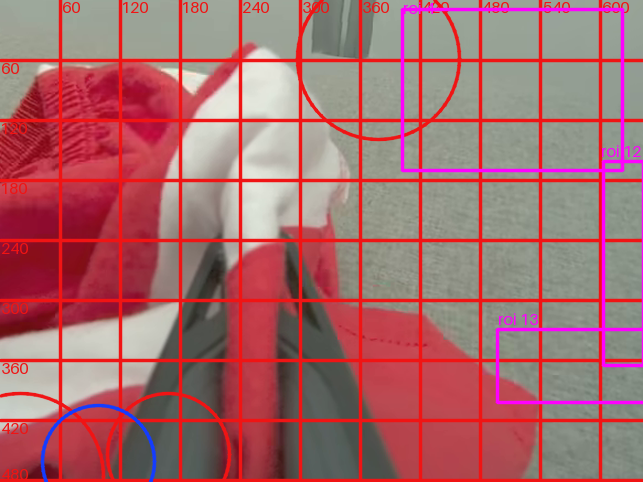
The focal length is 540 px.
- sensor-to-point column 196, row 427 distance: 65 mm.
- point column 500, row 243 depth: 244 mm.
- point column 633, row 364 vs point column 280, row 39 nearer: Point column 633, row 364.
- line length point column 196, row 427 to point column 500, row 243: 201 mm.
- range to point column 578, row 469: 177 mm.
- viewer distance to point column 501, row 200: 266 mm.
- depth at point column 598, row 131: 328 mm.
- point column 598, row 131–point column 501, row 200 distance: 104 mm.
